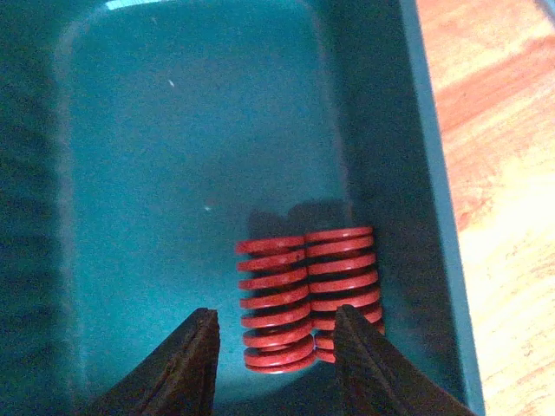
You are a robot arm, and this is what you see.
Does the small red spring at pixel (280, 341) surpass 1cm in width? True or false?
true

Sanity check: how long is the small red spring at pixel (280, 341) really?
5.0cm

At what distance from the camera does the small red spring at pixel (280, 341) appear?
12.6cm

